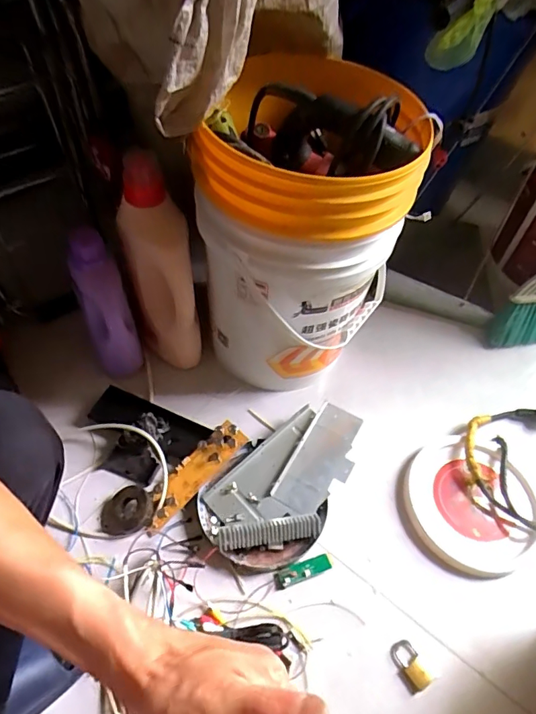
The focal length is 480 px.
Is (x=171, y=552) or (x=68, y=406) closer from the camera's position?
(x=171, y=552)

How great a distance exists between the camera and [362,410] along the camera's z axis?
0.875m

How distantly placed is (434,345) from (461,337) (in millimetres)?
62

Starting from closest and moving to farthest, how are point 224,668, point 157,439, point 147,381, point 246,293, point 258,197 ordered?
point 224,668
point 258,197
point 246,293
point 157,439
point 147,381

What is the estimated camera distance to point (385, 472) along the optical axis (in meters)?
0.800

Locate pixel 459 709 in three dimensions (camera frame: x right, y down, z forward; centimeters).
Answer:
(25.0, 46.1, 63.3)

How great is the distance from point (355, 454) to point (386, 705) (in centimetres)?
33.7

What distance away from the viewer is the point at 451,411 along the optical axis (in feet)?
2.939

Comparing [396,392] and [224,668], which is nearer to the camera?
[224,668]

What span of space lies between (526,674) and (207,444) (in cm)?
54.7

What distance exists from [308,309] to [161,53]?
36.9 centimetres

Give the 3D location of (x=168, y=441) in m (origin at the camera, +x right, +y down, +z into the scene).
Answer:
(-0.167, 0.141, 0.811)

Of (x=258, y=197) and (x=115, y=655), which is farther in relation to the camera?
(x=258, y=197)

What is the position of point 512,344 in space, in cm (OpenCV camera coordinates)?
(50.3, -2.6, 99.9)

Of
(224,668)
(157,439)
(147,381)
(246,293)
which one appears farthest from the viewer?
(147,381)

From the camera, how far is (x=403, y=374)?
95.4 cm

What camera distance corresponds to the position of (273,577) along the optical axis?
706 mm

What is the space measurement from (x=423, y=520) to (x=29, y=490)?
0.607 m

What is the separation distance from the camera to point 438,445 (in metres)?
0.846

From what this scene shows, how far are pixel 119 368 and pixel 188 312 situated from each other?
0.174 m

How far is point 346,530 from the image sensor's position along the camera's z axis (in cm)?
74.8

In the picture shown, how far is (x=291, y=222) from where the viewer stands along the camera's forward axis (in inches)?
22.19

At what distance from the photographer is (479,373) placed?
0.953 m
